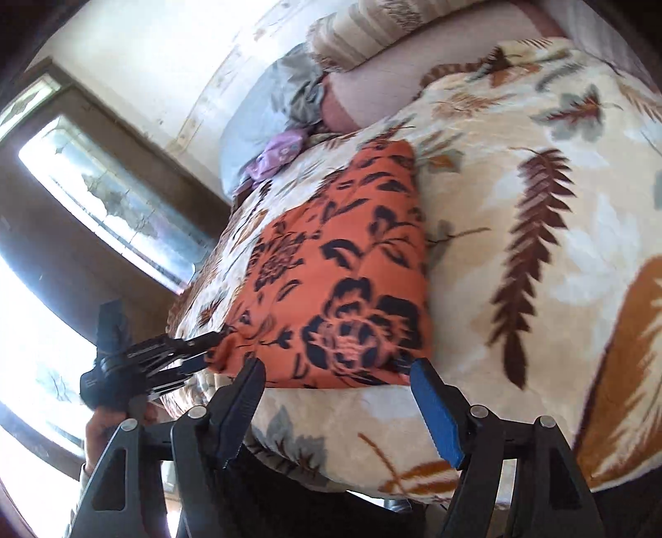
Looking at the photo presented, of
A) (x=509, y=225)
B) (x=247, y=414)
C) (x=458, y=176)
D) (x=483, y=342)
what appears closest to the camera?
(x=247, y=414)

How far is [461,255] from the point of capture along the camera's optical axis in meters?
0.174

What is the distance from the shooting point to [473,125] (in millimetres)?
277

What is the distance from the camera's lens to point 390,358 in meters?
0.116

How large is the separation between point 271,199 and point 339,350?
626mm

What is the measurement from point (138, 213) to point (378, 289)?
4.092 ft

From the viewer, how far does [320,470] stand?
6.08 inches

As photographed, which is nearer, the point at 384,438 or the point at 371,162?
the point at 384,438

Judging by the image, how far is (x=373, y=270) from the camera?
14.6cm

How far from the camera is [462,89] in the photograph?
37.9 centimetres

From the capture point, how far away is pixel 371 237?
6.41 inches

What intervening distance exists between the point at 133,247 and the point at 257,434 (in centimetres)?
108.5

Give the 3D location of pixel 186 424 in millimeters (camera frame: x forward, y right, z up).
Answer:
(58, -46, -47)

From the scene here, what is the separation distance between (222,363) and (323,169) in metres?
0.462

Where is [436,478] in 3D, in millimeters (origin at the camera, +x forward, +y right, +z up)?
(101, 62, -120)

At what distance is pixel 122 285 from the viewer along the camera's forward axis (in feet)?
2.667

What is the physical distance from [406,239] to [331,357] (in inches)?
3.39

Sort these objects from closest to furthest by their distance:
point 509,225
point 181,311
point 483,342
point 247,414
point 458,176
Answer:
point 247,414 → point 483,342 → point 509,225 → point 458,176 → point 181,311

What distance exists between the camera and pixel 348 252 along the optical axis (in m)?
0.169

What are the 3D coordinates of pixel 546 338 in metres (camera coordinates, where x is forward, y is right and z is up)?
(0.098, 0.118, -0.035)

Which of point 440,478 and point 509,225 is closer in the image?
point 440,478

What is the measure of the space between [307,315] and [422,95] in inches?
24.02

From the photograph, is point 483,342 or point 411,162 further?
point 411,162
